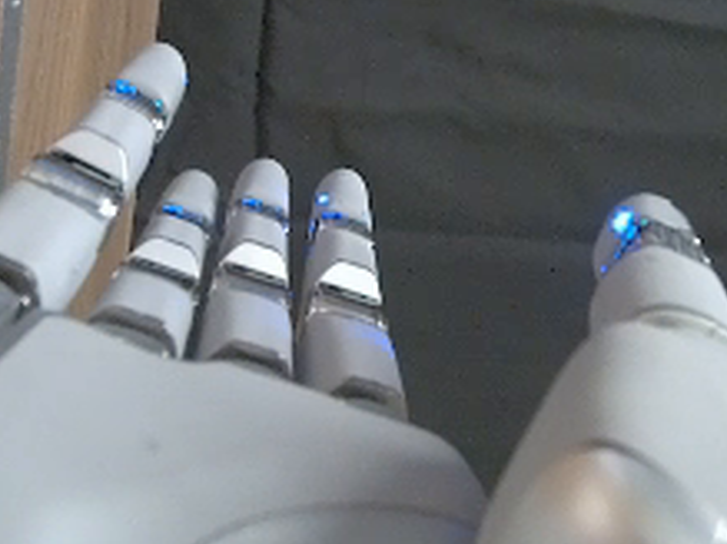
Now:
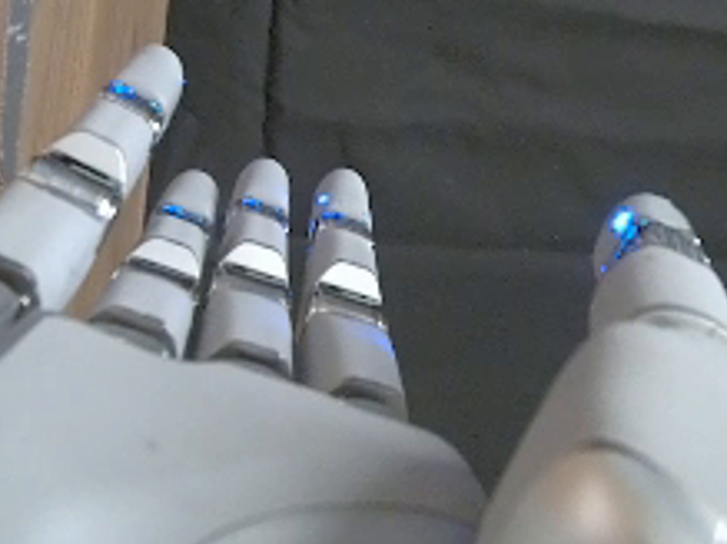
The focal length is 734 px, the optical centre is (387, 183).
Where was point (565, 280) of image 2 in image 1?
[561, 275]
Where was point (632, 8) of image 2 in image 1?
[620, 2]
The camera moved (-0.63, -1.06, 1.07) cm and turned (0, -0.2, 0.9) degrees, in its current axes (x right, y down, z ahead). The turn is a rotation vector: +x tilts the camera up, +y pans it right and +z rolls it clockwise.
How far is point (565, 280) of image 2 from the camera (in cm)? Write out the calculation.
Same point in image 1: (561, 275)
Lens distortion: small, but non-square pixels can throw off triangulation
Depth by eye ≈ 69.3 cm
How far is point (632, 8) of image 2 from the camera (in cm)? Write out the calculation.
Same point in image 1: (620, 2)
Lens distortion: small, but non-square pixels can throw off triangulation
Depth by eye ≈ 66.9 cm
